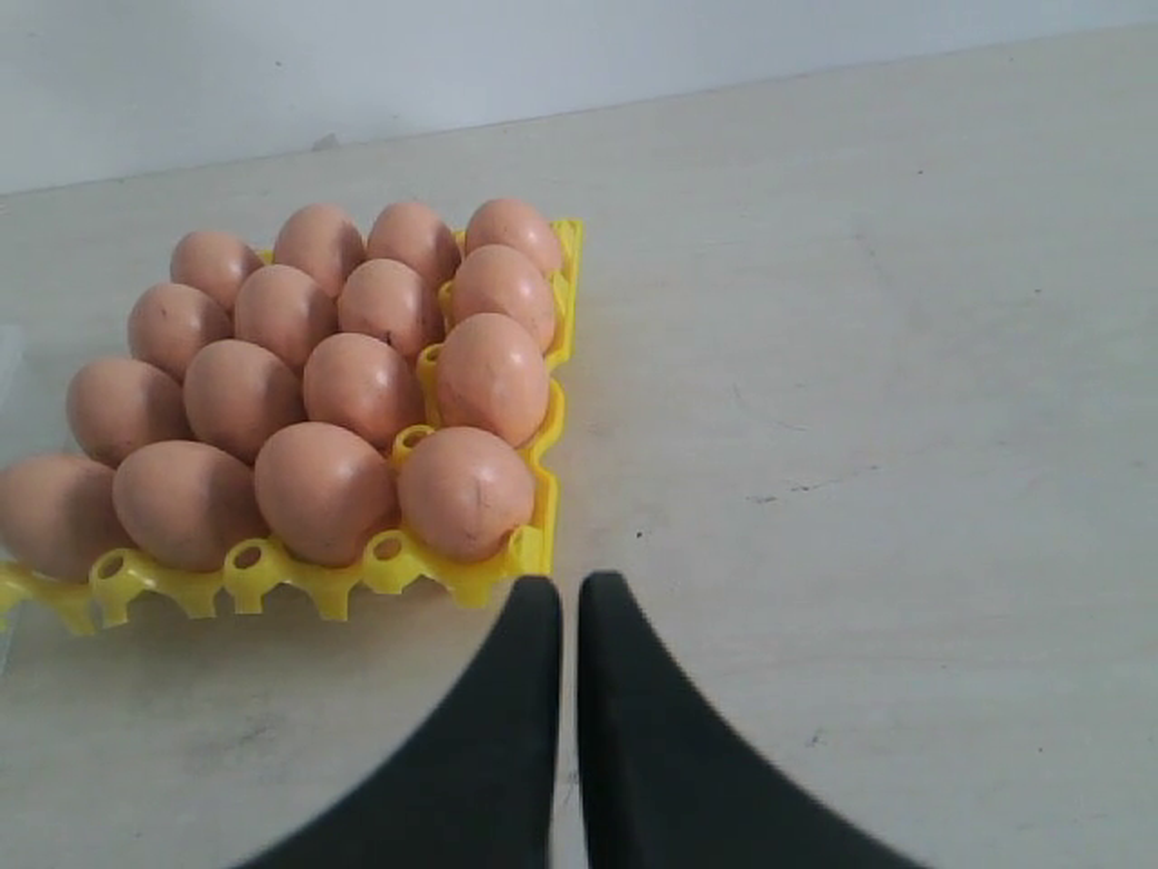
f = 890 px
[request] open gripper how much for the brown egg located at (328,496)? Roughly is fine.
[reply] I'd estimate 41 millimeters.
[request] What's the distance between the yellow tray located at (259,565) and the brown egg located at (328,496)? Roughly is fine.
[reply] Best guess: 31 millimeters.
